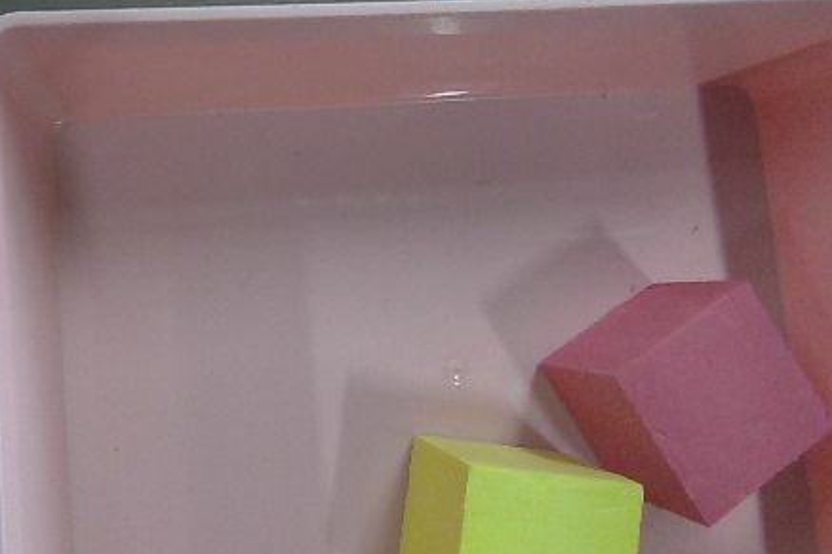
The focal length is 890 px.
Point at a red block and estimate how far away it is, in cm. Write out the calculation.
Position in the image: (684, 387)
Edge pixels: (628, 302), (751, 492)
Span in the image = √((751 − 628)² + (492 − 302)²) = 226 px
True span ≈ 8.3 cm
Distance from the camera = focal length × true span / span in the image = 890 × 8.3 / 226 = 32.7 cm
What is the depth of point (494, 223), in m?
0.366
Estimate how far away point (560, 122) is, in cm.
37.7
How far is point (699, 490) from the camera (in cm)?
30.0
